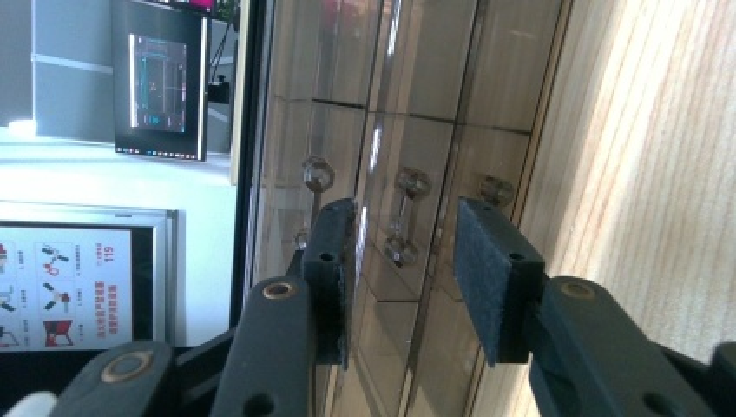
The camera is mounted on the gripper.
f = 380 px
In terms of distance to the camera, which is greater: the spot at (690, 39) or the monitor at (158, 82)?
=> monitor at (158, 82)
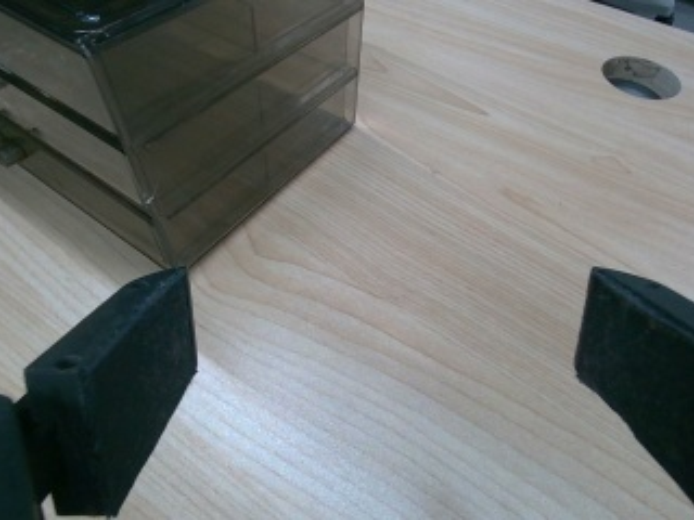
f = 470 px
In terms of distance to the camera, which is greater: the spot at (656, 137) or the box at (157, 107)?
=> spot at (656, 137)
